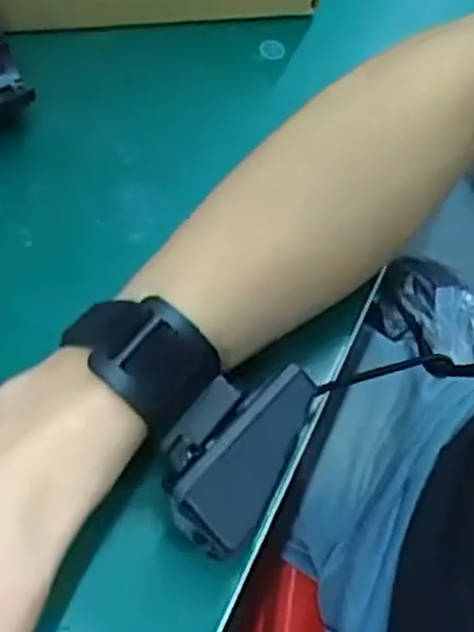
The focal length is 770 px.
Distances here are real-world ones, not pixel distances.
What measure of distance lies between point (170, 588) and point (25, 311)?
0.418 ft

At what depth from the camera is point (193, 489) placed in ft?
0.84

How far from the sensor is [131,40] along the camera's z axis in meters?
0.39

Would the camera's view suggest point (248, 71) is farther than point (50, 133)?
Yes

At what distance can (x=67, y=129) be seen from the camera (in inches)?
13.98

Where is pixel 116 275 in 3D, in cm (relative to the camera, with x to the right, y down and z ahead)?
(-5.4, -1.8, 33.4)

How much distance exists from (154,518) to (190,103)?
200 mm

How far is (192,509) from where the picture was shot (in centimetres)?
25.5

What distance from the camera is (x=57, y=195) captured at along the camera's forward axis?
0.34 m

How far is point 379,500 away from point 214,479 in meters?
0.26

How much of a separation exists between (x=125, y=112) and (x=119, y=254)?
0.252 ft

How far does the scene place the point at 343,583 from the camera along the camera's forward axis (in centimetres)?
48.8

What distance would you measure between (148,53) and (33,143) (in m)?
0.08

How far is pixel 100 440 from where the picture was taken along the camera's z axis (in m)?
0.24

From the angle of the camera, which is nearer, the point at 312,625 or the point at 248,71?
the point at 248,71

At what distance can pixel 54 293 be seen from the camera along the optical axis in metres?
0.33

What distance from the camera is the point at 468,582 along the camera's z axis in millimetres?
379

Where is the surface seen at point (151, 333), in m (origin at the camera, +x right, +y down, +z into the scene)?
(-0.029, 0.006, 0.252)

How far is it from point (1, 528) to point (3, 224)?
157mm

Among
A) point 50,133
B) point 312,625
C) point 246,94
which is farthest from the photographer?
point 312,625

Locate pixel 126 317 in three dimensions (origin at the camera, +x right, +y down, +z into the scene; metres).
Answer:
(-0.038, 0.001, 0.256)

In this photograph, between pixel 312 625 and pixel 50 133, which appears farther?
pixel 312 625

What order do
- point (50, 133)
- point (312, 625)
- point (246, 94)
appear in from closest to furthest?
1. point (50, 133)
2. point (246, 94)
3. point (312, 625)
